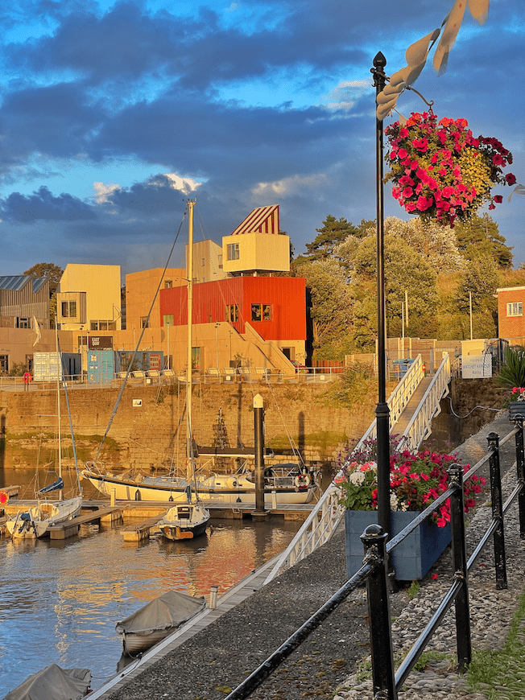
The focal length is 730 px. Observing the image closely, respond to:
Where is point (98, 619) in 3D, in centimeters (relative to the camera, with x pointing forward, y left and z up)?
(1816, 405, -667)

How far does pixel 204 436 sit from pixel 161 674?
39487 mm

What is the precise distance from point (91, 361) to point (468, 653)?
182ft

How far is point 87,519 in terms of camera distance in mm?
29062

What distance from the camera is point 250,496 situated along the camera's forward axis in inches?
1233

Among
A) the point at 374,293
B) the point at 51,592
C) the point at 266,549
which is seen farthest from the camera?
the point at 374,293

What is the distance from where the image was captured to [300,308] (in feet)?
185

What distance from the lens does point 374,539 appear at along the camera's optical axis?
3102mm

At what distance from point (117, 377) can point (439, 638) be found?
5105 centimetres

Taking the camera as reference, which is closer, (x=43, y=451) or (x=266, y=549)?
(x=266, y=549)

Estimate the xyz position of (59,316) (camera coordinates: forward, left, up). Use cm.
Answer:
(7044, 1944, 321)

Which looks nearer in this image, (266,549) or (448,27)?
(448,27)

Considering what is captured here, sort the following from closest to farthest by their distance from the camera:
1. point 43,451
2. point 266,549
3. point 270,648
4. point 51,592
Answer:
point 270,648 → point 51,592 → point 266,549 → point 43,451

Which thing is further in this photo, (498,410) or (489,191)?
(498,410)

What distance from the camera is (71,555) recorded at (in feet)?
82.4

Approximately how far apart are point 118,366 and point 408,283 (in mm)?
23534

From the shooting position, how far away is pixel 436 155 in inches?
286

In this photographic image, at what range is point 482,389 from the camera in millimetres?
31078

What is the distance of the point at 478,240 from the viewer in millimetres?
76125

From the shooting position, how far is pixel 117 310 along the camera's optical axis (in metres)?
70.5

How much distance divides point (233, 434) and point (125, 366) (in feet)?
51.4

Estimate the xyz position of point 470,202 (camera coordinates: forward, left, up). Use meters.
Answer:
(7.39, -2.10, 1.49)

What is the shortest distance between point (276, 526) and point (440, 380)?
27.3 feet
